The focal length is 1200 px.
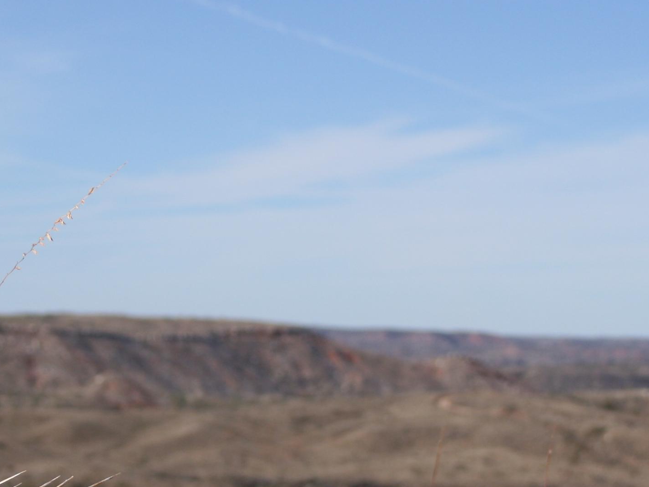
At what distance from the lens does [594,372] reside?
207 ft

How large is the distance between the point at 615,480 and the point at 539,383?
37424 millimetres

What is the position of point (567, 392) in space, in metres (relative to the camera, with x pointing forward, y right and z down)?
(48.08, 9.64, 5.98)

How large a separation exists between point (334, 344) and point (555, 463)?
105 ft

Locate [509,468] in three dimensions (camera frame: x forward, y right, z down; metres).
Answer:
(20.86, 3.21, 3.93)

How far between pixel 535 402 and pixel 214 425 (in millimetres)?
7880

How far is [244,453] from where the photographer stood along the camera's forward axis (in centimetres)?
2408

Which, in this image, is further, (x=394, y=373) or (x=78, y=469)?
(x=394, y=373)

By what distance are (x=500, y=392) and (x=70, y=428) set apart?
11754mm

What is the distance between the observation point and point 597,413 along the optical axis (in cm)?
2694

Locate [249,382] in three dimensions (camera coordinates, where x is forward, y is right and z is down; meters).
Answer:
(47.97, -3.04, 5.61)

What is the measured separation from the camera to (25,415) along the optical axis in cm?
2691

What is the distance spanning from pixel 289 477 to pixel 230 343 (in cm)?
3003

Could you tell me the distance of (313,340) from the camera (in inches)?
2104

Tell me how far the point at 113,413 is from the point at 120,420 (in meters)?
1.12

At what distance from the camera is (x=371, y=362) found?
175 ft

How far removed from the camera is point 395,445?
967 inches

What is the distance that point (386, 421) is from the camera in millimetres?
26894

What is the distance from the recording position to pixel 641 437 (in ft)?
76.3
